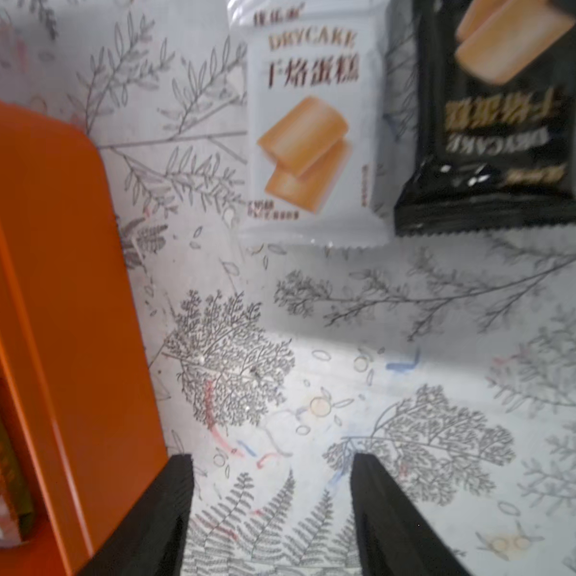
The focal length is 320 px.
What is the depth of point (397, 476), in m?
0.142
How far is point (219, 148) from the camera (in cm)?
12.7
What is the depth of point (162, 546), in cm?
7.1
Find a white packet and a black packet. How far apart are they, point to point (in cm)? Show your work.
White packet: pixel (316, 42), depth ≈ 10.0 cm
Black packet: pixel (498, 82), depth ≈ 9.4 cm
Offset in the image plane ≈ 5.4 cm
Depth offset = 10.0 - 9.4 = 0.6 cm
Straight-line distance = sqrt(offset in the image plane^2 + depth offset^2) = sqrt(5.4^2 + 0.6^2) = 5.4 cm
